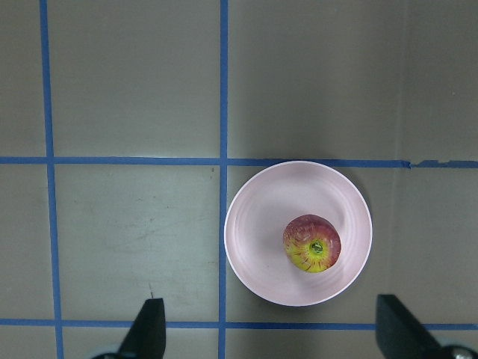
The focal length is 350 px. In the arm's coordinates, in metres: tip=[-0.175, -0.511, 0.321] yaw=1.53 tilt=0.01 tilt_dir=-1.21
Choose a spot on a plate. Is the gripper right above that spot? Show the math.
Plate: pixel (254, 225)
Where the gripper would land: (251, 197)
Offset right in the image ≈ 0.004 m
Offset up in the image ≈ -0.041 m
Image right, in the arm's axes = (cos(yaw), sin(yaw)) = (cos(1.53), sin(1.53)) = (0.041, 0.999)
Image up, in the arm's axes = (-sin(yaw), cos(yaw)) = (-0.999, 0.041)
Move = offset right × image right + offset up × image up = 0.004 × (0.041, 0.999) + (-0.041) × (-0.999, 0.041) = (0.041, 0.002) m
Target = tip + move = (-0.175, -0.511) + (0.041, 0.002) = (-0.134, -0.509) m
Distance to move = √(0.041² + 0.002²) = 0.041 m
Lined up (within 0.02 m)? 0.041 ≥ 0.02, so no
